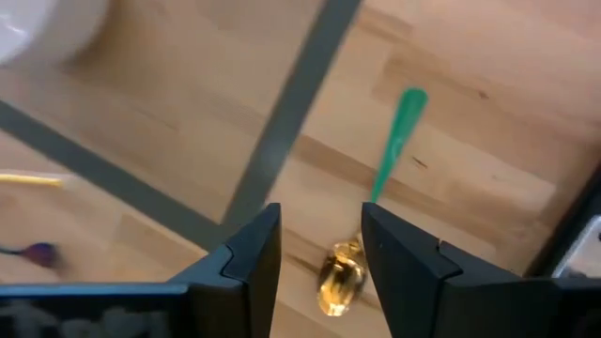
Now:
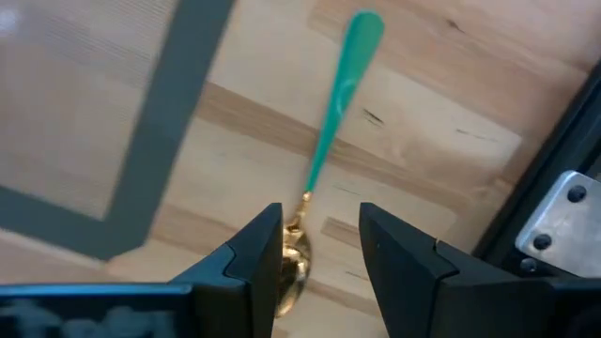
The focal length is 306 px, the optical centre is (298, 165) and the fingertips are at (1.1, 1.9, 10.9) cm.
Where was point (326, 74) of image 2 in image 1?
[384, 130]
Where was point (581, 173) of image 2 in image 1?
out of view
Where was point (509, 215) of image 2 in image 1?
[548, 255]
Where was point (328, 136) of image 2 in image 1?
[383, 174]
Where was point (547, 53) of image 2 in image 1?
[571, 115]
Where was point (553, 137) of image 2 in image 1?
[588, 186]
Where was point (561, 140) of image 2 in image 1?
[595, 188]
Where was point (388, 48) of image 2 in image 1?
[432, 113]
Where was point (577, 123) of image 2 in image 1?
out of view
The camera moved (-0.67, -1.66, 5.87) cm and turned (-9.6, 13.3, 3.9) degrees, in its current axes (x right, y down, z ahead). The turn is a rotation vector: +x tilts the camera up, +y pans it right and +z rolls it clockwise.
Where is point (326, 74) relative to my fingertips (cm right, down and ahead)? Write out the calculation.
In image 1: (384, 130)
Lens distortion: small
Corrected for the turn = (384, 130) rotated by (9.6, -13.3, -3.9) degrees = (308, 75)
Shift in x = 308 - 326 = -18 px
Pixels from centre = 308 - 298 = 10 px
Depth = (focal length · move right - pixels from centre · move ahead) / shift = (306 · (-0.67) - 10 · 5.87) / (-18) = (-205.02 - 58.7) / (-18) = -263.72 / (-18) = 14.7 cm
Right of the camera = (x - centre x) · depth / focal length = (326 - 298) · 14.7 / 306 = 1.3 cm
Down from the camera = (y - centre y) · depth / focal length = (74 - 165) · 14.7 / 306 = -4.4 cm
Offset = (right, down, depth) - fingertips = (1.3, -4.4, 14.7) - (1.1, 1.9, 10.9) = (0.2, -6.3, 3.8) cm
Is that point where the fingertips would close? no
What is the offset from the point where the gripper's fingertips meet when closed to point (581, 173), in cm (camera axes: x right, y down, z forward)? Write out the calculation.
In image 1: out of view, so can't triangulate
Depth ≈ 14.8 cm
Right of the camera ≈ 13.9 cm
Down from the camera ≈ 0.4 cm
Offset = (right, down, depth) - fingertips = (13.9, 0.4, 14.8) - (1.1, 1.9, 10.9) = (12.8, -1.5, 3.9) cm
Is that point where the fingertips would close? no
